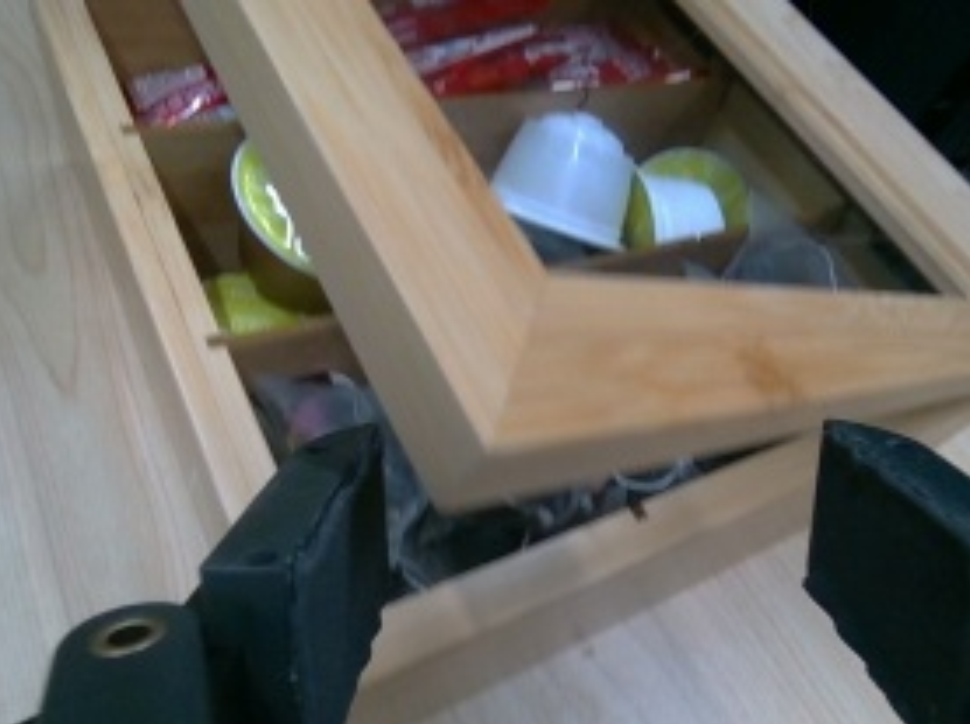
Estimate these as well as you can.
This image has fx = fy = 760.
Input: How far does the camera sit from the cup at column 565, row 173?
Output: 0.229 m
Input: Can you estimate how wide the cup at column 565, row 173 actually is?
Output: 0.039 m
